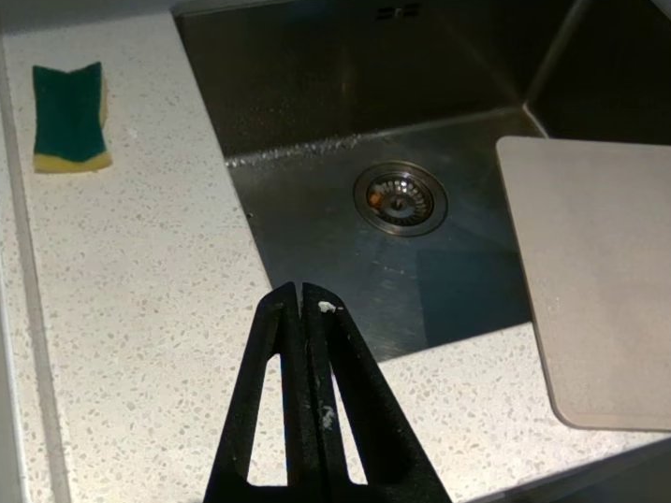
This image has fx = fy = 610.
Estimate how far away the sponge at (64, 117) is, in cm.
45.8
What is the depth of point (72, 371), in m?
0.387
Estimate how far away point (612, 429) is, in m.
0.383
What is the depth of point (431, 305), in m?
0.675
